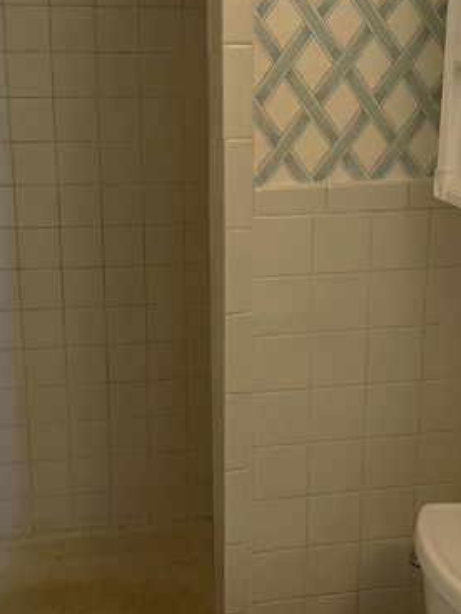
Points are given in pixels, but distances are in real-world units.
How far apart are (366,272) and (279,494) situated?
0.45 m

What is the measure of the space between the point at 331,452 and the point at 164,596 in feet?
3.48

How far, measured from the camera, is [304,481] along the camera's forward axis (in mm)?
1976

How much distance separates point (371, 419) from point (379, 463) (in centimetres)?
9

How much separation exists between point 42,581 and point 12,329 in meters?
0.71

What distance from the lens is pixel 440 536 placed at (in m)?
1.66

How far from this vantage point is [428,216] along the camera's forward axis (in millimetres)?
1907

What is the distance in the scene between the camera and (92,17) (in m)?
2.70

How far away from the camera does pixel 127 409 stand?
9.80 ft

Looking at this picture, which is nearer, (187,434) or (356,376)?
(356,376)

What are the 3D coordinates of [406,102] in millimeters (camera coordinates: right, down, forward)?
(312, -361, 1849)

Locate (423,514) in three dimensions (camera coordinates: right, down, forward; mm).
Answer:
(324, 350, 1732)

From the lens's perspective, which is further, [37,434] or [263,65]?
[37,434]

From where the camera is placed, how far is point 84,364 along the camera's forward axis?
9.61 feet

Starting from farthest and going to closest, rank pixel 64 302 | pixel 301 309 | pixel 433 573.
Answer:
pixel 64 302
pixel 301 309
pixel 433 573

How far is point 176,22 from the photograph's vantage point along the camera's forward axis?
108 inches

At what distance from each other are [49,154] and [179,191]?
0.36 m

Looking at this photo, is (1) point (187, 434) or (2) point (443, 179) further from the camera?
(1) point (187, 434)

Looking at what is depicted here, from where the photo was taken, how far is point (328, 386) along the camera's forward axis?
1.94 meters

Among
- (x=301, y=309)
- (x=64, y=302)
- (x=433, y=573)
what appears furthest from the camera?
(x=64, y=302)

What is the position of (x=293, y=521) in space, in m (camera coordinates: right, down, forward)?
(0.12, 0.41, 1.99)

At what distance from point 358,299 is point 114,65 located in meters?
1.16

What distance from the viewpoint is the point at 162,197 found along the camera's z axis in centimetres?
285
